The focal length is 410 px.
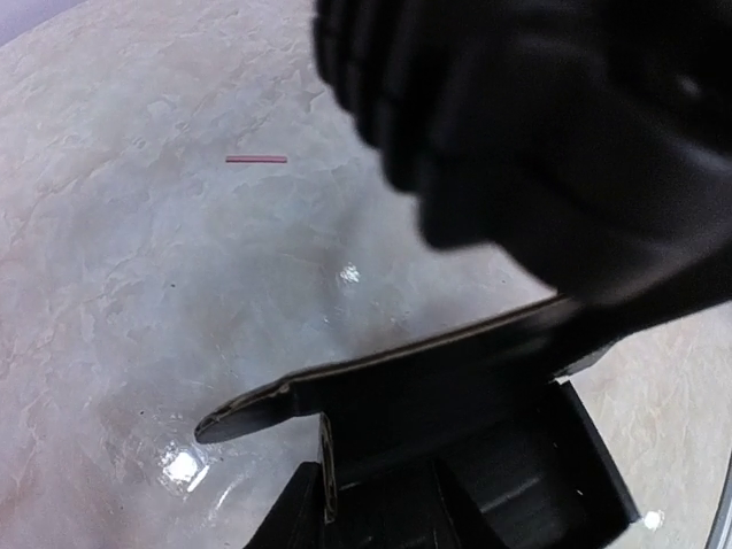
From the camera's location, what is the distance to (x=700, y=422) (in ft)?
0.744

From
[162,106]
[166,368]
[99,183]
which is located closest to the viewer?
[166,368]

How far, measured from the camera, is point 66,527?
0.117 meters

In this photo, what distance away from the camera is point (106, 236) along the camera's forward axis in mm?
178

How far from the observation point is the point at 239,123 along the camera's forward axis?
0.752 feet

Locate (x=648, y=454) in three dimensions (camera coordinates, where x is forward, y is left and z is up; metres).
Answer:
(0.203, -0.186, -0.118)

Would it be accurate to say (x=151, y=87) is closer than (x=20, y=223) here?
No

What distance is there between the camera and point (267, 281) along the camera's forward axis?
19.2 centimetres

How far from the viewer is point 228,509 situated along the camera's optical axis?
0.143 m

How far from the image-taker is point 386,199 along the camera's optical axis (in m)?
0.231

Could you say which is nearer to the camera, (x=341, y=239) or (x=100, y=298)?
(x=100, y=298)

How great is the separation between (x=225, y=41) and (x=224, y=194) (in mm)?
147

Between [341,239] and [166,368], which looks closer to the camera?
[166,368]

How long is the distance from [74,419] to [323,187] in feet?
0.576

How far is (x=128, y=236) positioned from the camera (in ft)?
0.596

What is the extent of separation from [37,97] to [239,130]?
162 millimetres

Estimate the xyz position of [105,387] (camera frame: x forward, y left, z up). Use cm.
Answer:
(15.0, 11.6, -5.0)

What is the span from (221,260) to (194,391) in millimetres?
65

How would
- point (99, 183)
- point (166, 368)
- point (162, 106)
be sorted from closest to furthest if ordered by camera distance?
point (166, 368)
point (99, 183)
point (162, 106)

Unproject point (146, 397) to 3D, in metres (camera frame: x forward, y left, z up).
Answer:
(0.154, 0.096, -0.054)

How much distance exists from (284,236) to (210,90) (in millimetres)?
122

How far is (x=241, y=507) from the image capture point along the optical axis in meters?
0.145

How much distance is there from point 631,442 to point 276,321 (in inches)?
8.95
